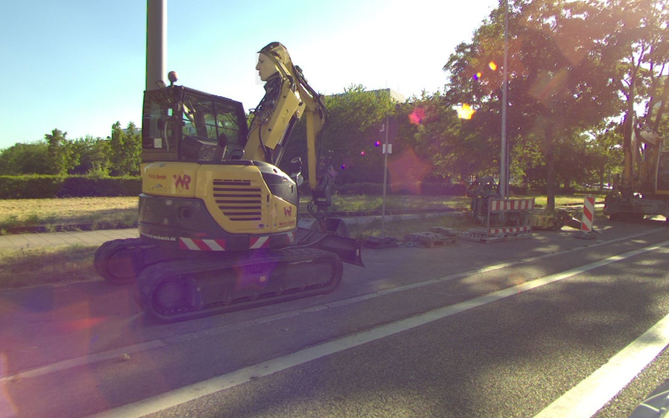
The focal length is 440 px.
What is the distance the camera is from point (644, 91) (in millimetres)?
36623

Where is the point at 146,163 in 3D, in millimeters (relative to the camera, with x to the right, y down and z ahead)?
(-2563, -591, 5770)

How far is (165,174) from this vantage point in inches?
207

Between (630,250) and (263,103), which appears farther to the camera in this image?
(630,250)

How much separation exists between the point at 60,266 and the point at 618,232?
54.6ft

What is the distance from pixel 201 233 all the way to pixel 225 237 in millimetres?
282

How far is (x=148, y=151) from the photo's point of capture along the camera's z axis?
5.65m

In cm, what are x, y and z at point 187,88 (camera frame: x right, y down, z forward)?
(-187, -147, 536)

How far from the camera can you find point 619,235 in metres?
14.6

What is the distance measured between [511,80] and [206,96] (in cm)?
1605

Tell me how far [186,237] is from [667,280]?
7.90m

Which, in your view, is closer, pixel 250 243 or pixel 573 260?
pixel 250 243

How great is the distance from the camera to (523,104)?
20.9m

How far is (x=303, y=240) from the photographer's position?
720 centimetres

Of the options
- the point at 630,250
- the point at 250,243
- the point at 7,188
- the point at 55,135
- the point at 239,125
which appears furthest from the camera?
the point at 55,135

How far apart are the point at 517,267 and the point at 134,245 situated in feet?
22.9

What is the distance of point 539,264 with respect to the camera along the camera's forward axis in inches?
371

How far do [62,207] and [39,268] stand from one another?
7.73m

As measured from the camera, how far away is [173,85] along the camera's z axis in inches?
209

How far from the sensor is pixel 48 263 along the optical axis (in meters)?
6.60

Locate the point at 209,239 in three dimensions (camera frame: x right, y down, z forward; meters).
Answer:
(-1.50, 0.35, 5.13)

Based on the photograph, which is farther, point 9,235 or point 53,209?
point 53,209

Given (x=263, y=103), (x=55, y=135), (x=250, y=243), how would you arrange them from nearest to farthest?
(x=250, y=243), (x=263, y=103), (x=55, y=135)
